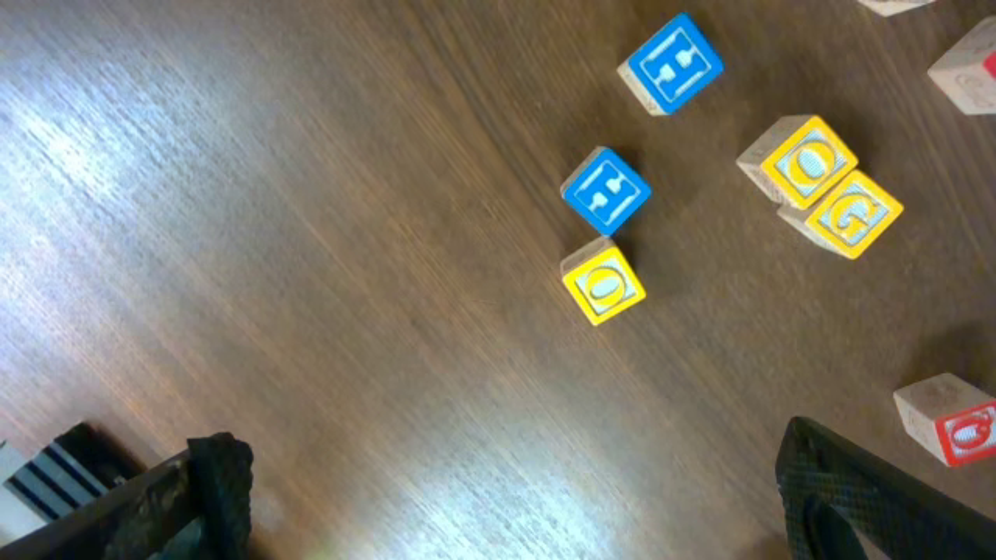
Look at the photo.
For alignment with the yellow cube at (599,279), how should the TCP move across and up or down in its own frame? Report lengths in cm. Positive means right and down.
4.9, 3.5
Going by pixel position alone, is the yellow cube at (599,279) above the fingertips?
Yes
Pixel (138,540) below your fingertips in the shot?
Yes
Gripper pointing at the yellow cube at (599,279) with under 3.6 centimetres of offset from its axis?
No
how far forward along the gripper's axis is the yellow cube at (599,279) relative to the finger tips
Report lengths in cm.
15.0
